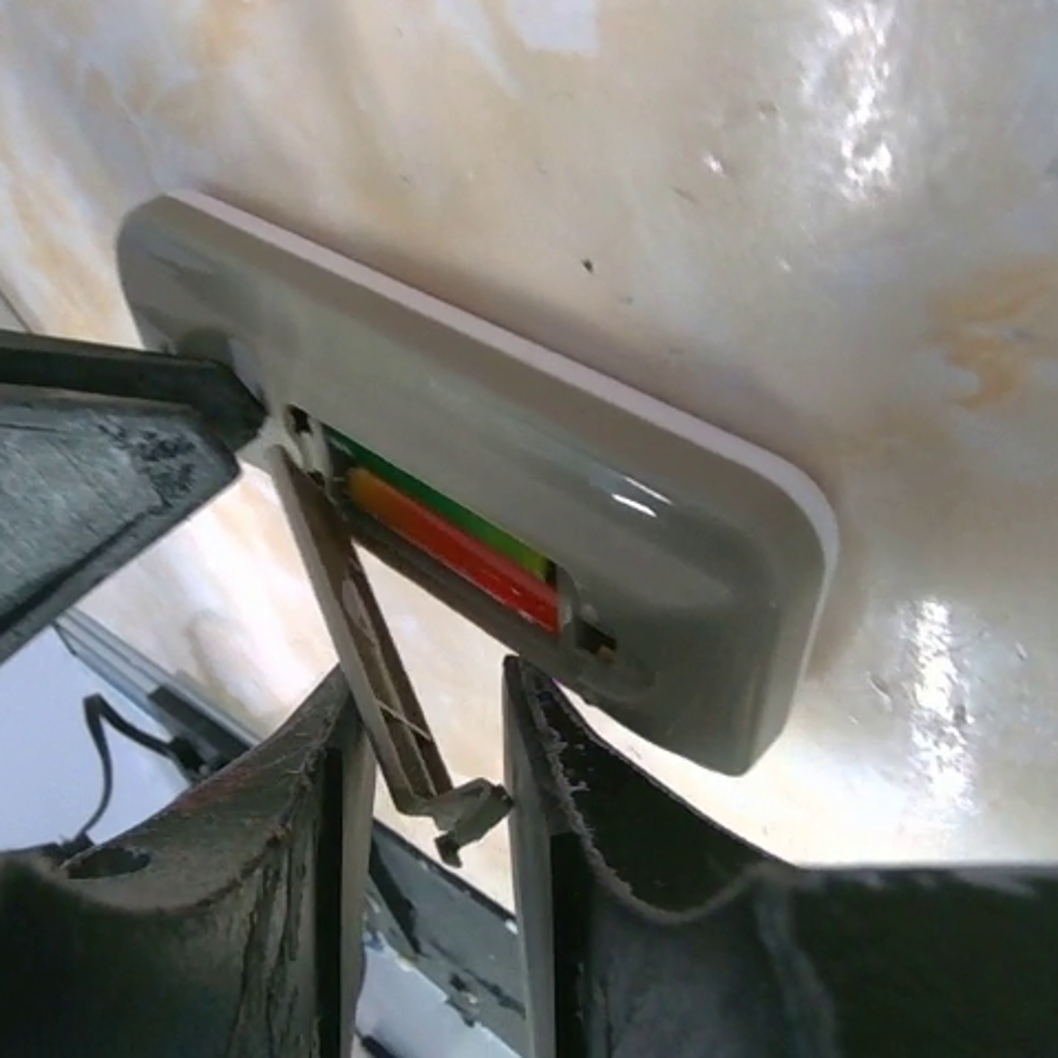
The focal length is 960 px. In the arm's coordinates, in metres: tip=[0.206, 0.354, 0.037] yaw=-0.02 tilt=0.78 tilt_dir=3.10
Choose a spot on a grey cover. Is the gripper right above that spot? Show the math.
Grey cover: at (381, 665)
Going straight down, the gripper lands at: (551, 575)
Error right in the picture ≈ -0.001 m
Error up in the picture ≈ 0.009 m (as if seen from straight overhead; perspective puts the point's pixel below the landing spot)
Picture right, in the arm's axes = (cos(yaw), sin(yaw)) = (cos(-0.02), sin(-0.02)) = (1.000, -0.020)
Picture up, in the arm's axes = (-sin(yaw), cos(yaw)) = (0.020, 1.000)
Move = error right · picture right + error up · picture up = -0.001 · (1.000, -0.020) + 0.009 · (0.020, 1.000) = (-0.001, 0.009) m
Target = tip + move = (0.206, 0.354) + (-0.001, 0.009) = (0.205, 0.363) m
Distance to move = √((-0.001)² + 0.009²) = 0.009 m
Lined up (within 0.02 m)? 0.009 < 0.02, so yes
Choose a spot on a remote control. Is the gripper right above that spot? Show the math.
Remote control: at (681, 555)
Going straight down, the gripper lands at: (551, 575)
Error right in the picture ≈ 0.030 m
Error up in the picture ≈ 0.046 m
Picture right, in the arm's axes = (cos(yaw), sin(yaw)) = (cos(-0.02), sin(-0.02)) = (1.000, -0.020)
Picture up, in the arm's axes = (-sin(yaw), cos(yaw)) = (0.020, 1.000)
Move = error right · picture right + error up · picture up = 0.030 · (1.000, -0.020) + 0.046 · (0.020, 1.000) = (0.031, 0.045) m
Target = tip + move = (0.206, 0.354) + (0.031, 0.045) = (0.237, 0.399) m
Distance to move = √(0.031² + 0.045²) = 0.055 m
Lined up (within 0.02 m)? 0.055 ≥ 0.02, so no
